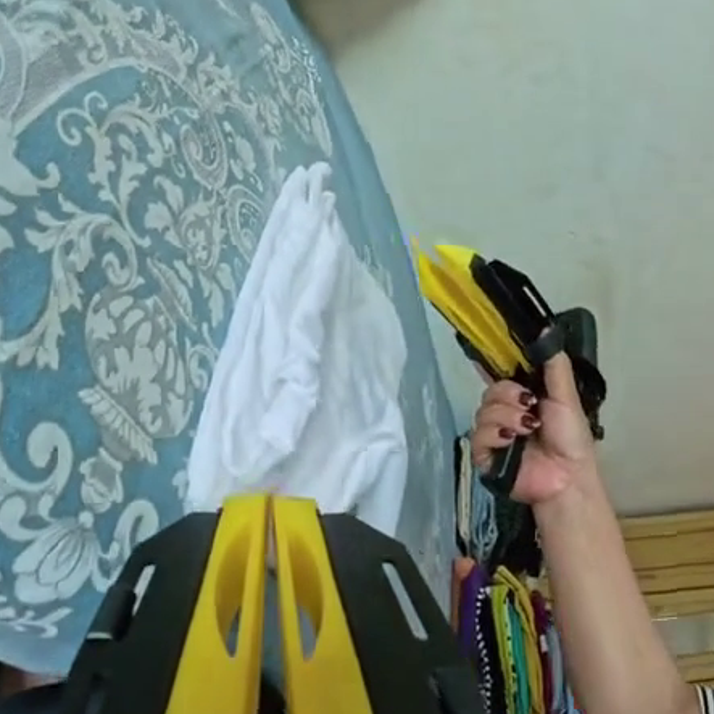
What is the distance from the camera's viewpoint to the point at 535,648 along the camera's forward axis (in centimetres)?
88.7

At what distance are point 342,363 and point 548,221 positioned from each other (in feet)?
2.881

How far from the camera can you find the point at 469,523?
1233 millimetres

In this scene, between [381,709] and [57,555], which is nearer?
[381,709]

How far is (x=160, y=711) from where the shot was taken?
0.049 meters

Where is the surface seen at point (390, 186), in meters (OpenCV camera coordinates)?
(0.087, -0.402, 1.072)

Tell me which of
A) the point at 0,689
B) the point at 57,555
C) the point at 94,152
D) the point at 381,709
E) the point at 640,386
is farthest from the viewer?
the point at 640,386

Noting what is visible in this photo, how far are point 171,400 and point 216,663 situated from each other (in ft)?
0.522

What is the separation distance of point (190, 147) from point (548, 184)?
0.968 meters

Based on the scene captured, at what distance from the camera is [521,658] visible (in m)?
0.857

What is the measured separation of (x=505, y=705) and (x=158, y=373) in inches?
41.16

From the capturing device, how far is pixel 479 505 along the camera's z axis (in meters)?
1.257

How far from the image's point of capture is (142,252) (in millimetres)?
214

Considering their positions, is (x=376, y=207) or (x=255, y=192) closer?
(x=255, y=192)

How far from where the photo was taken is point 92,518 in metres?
0.137

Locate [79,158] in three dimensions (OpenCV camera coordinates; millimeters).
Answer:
(-119, -102, 183)

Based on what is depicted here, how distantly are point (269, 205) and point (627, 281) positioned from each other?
43.94 inches

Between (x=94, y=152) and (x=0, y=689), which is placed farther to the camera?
(x=0, y=689)

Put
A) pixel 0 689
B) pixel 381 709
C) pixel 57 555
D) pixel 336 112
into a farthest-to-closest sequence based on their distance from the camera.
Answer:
pixel 336 112 → pixel 0 689 → pixel 57 555 → pixel 381 709

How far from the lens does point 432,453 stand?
0.994 metres

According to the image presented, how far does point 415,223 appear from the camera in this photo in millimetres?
1133

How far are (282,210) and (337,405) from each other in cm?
18.3

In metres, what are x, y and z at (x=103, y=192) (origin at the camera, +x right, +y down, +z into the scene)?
(-0.112, -0.086, 0.195)
